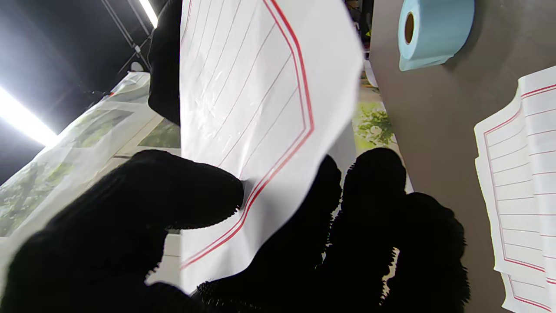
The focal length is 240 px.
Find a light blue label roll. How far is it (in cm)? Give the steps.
Pixel: (434, 30)
Edges: (398, 35), (468, 35)
Span in the image = 468 - 398 = 70 px
Physical span ≈ 9.3 cm
Depth = focal length · physical span / span in the image = 240 · 9.3 / 70 = 31.9 cm
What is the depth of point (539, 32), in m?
0.20
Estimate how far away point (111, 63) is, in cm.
218.6
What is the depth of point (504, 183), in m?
0.25
